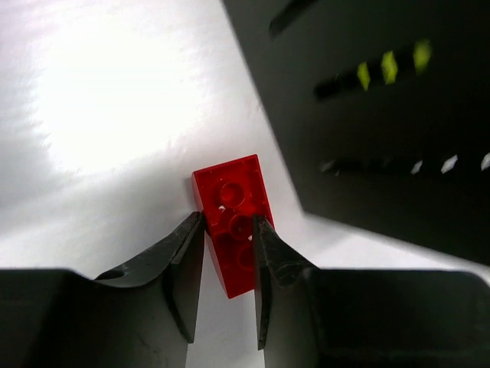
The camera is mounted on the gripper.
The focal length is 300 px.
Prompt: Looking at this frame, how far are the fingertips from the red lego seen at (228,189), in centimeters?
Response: 1.9 cm

